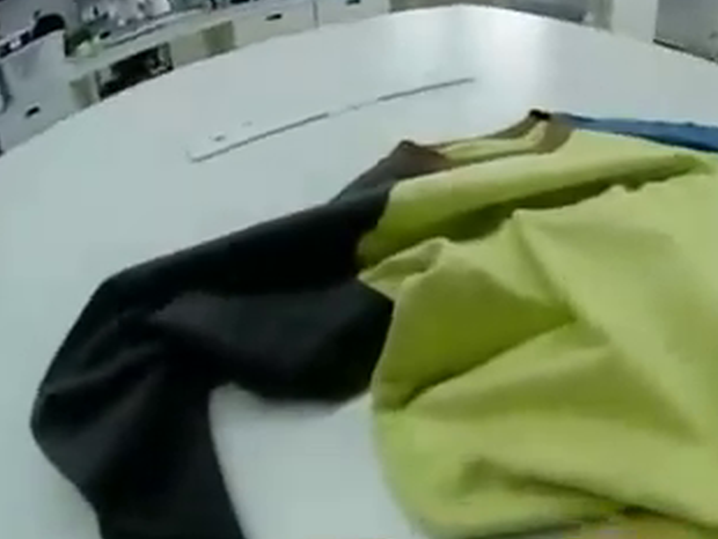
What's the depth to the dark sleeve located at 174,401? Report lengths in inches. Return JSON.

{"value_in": 6.6}

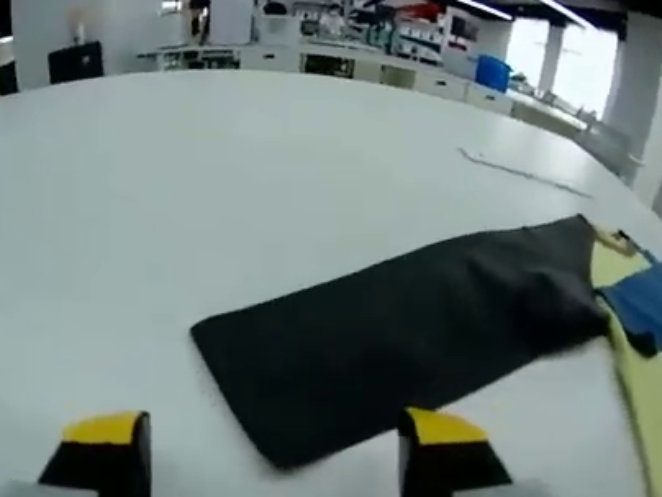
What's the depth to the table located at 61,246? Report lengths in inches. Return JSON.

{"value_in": 7.8}

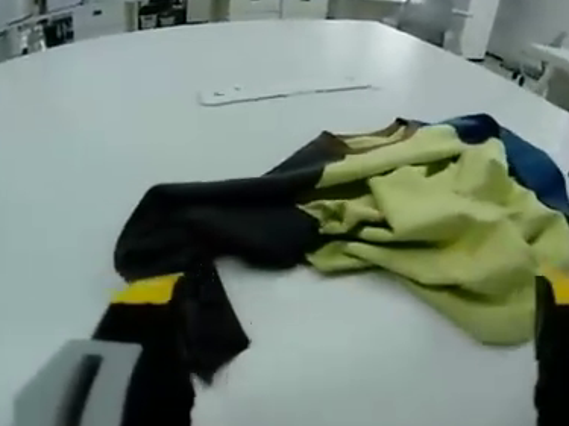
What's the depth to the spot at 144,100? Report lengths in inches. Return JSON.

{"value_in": 17.1}

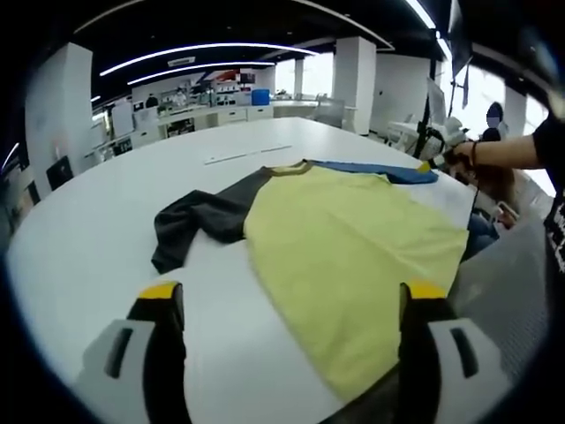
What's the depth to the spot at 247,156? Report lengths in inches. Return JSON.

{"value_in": 21.1}

